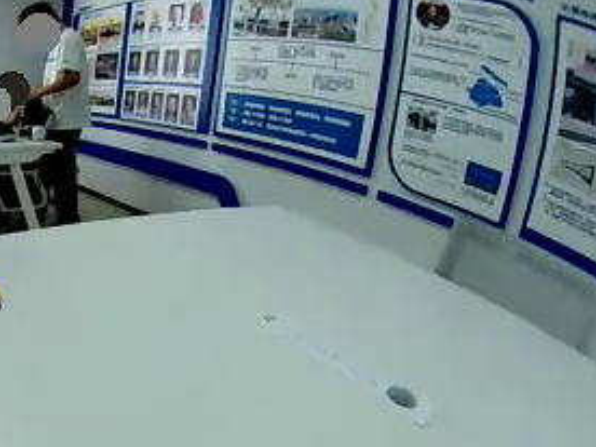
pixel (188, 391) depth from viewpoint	0.417 metres.
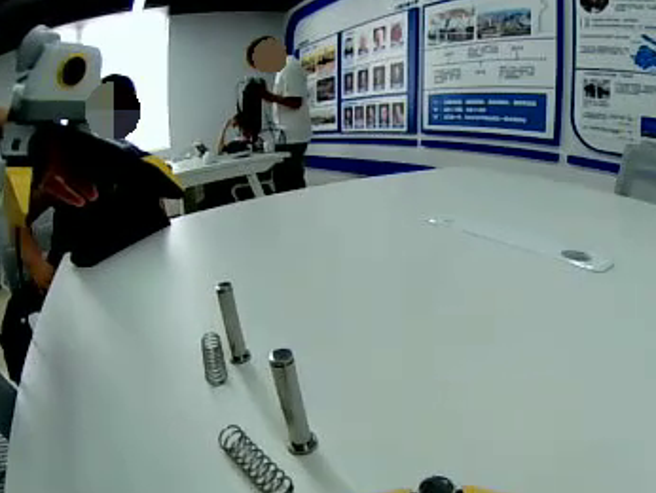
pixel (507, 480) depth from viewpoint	0.149 metres.
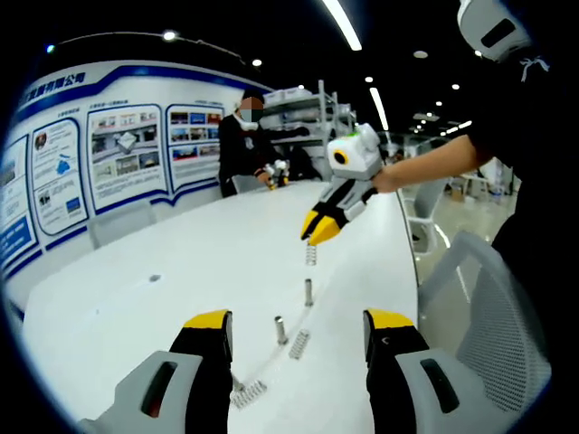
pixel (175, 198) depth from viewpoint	2.041 metres.
